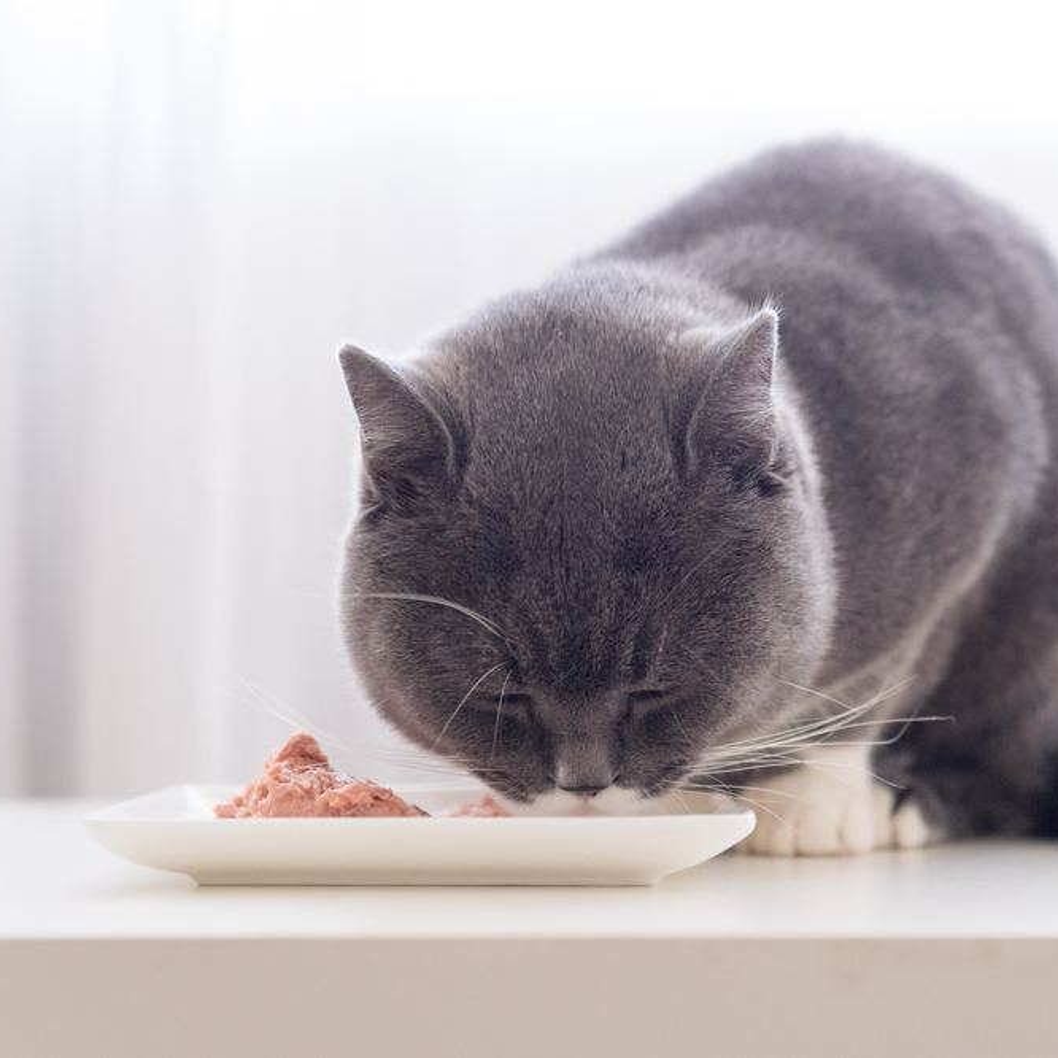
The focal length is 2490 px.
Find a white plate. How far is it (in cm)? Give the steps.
Pixel: (409, 844)
Endpoints: (89, 830), (733, 844)
Size in pixels = √((733 − 89)² + (844 − 830)²) = 644 px
True size ≈ 15.5 cm
Distance = focal length × true size ÷ size in pixels = 2490 × 15.5 ÷ 644 = 59.9 cm
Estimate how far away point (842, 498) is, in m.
0.736
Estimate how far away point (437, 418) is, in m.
0.641
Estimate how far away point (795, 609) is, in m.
0.671
